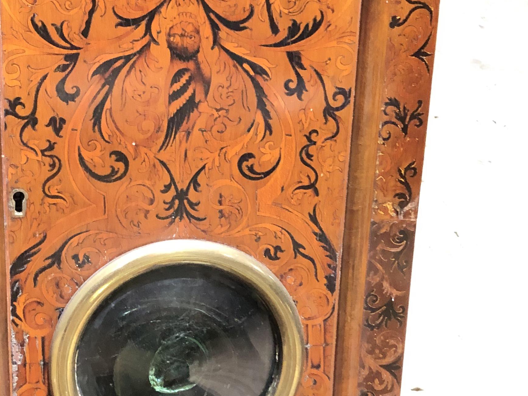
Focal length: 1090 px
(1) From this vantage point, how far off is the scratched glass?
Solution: 57.3 cm
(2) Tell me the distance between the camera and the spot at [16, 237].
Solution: 54.9 cm
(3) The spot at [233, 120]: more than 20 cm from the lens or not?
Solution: Yes
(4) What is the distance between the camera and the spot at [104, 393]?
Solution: 57.1 cm
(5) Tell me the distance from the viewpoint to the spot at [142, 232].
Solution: 55.4 cm
